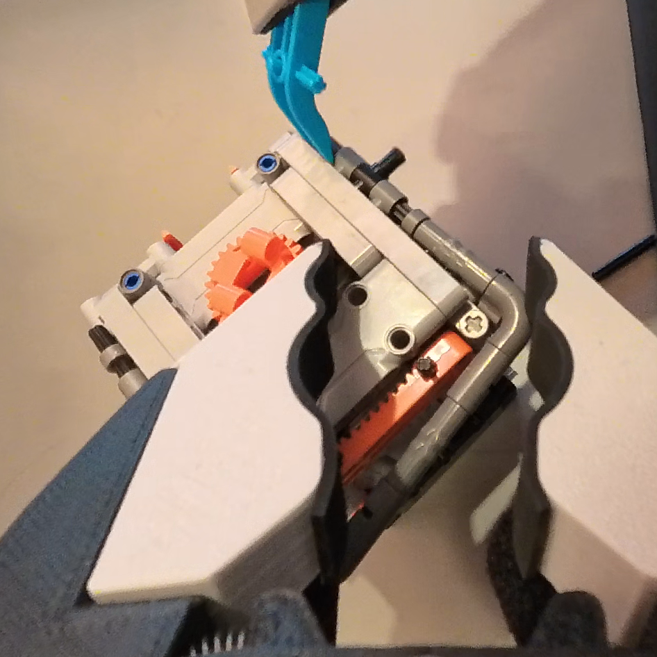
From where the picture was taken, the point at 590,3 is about 252 millimeters away.
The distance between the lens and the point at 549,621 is 56 millimeters.
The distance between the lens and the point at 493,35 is 265 millimeters.
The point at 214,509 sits 75 millimeters from the camera.
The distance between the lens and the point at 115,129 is 325 millimeters.
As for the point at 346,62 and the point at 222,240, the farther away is the point at 346,62.
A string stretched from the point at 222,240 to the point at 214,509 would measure 104 millimeters.
